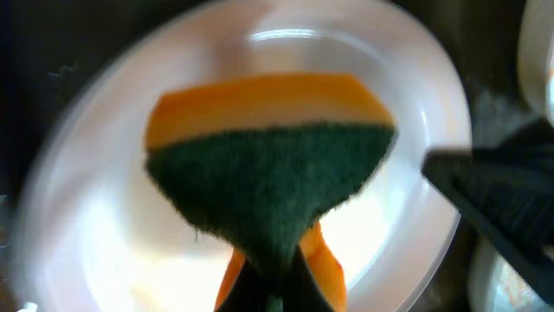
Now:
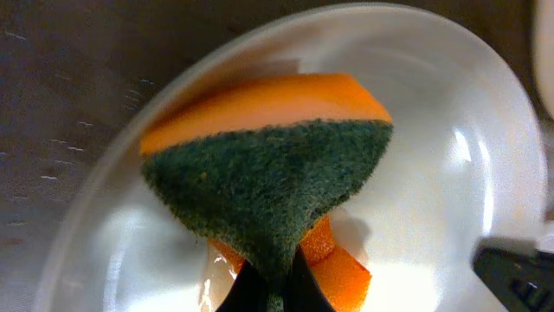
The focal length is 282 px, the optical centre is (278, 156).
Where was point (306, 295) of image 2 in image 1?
on the gripper
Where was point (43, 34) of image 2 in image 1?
out of view
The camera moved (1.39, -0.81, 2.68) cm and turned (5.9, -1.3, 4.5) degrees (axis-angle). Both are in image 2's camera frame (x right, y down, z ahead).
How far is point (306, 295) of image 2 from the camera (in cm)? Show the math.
Same point in image 1: it moves with the camera, so can't triangulate
Estimated depth ≈ 6.3 cm
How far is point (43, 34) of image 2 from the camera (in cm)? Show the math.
Same point in image 1: out of view, so can't triangulate
Estimated depth ≈ 6.7 cm
